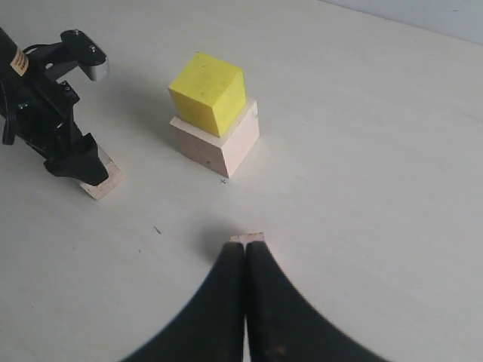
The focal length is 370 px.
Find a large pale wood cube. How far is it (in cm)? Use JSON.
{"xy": [215, 144], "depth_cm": 43.9}
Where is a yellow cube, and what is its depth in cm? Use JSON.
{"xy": [209, 90], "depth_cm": 39.6}
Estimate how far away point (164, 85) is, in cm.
59.5
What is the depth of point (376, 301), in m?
0.41
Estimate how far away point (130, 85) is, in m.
0.60
